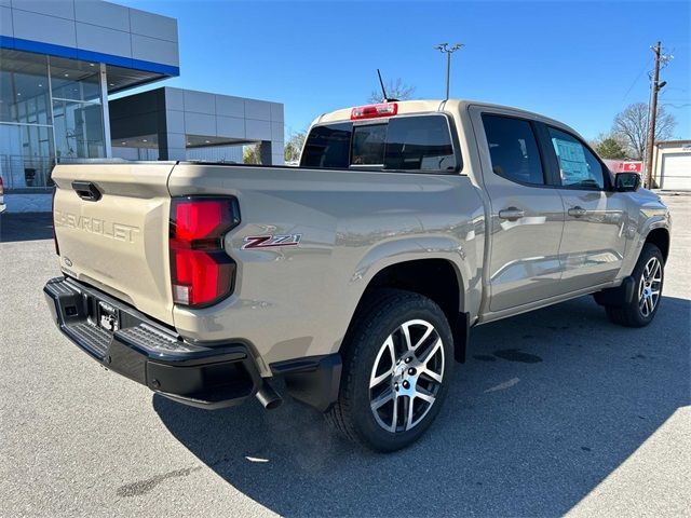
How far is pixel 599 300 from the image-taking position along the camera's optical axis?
5.27 metres

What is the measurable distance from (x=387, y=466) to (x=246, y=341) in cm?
113

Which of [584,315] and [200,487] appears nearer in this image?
[200,487]

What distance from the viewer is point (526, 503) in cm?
253

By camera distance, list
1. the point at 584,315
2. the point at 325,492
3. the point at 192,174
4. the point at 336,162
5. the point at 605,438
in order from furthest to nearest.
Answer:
the point at 584,315
the point at 336,162
the point at 605,438
the point at 325,492
the point at 192,174

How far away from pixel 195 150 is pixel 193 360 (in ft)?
135

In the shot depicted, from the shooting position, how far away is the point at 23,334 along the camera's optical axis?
4852 mm

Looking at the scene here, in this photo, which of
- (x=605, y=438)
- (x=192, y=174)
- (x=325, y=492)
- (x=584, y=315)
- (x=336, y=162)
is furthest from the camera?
(x=584, y=315)

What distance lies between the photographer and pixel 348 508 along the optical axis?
2.48m

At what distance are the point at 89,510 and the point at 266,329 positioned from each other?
3.87 feet

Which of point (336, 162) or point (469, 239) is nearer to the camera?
point (469, 239)

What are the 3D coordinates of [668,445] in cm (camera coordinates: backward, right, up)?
(-308, 188, -109)

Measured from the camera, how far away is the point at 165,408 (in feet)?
11.3

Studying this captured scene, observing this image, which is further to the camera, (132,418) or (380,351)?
(132,418)

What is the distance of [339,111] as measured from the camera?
14.6 ft

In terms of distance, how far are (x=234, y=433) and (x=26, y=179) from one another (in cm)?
1913

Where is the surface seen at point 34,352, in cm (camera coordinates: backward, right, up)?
(-439, -259, -78)

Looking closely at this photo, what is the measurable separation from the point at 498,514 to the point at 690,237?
13.0 metres

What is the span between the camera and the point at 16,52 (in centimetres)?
1719

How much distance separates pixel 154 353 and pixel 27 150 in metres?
20.1

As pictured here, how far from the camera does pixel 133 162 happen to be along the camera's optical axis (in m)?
2.56

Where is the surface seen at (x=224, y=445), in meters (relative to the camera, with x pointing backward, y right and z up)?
(-3.01, -0.69, -1.06)

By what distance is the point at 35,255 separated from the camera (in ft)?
29.8
